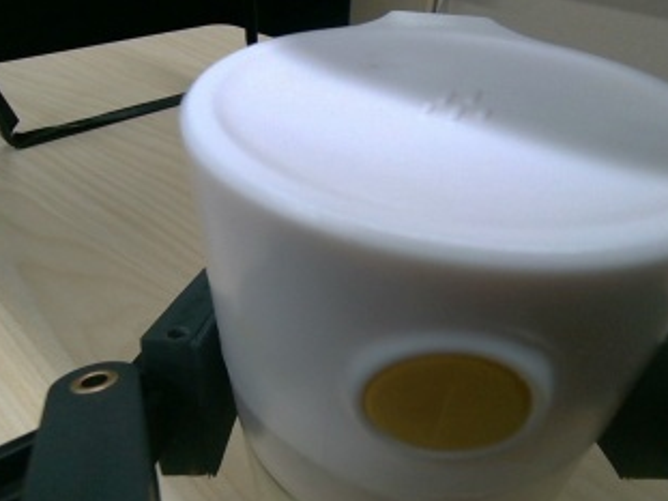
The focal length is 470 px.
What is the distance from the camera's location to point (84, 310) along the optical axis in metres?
0.185

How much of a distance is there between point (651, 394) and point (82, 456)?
78mm

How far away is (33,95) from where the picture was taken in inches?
13.29

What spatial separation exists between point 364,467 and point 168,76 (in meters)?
0.384

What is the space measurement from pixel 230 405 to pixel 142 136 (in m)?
0.259

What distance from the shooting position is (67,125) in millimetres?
294

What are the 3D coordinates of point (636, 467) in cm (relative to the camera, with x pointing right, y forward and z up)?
(4.9, 7.2, -3.5)

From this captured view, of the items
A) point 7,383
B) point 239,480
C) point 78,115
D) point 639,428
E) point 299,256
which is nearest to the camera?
point 299,256

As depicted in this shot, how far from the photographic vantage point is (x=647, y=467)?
0.072 m

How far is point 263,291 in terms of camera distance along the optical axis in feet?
0.169

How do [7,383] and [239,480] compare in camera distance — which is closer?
[239,480]

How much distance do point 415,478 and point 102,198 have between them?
0.764ft

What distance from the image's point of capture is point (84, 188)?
0.826 ft

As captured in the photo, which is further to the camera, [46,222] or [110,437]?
[46,222]

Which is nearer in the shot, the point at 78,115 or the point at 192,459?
the point at 192,459

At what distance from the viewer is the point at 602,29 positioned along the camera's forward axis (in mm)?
1300

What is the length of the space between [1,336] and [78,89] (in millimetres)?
240

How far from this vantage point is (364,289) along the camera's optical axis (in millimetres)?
45

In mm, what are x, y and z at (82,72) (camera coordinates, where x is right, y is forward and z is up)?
(-198, 377, 141)

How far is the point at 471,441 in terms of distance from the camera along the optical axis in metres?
0.055

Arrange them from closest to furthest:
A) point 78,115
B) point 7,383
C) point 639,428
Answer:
point 639,428
point 7,383
point 78,115

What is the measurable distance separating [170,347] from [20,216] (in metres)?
0.206

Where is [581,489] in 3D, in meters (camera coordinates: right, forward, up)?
(0.064, 0.116, -0.061)
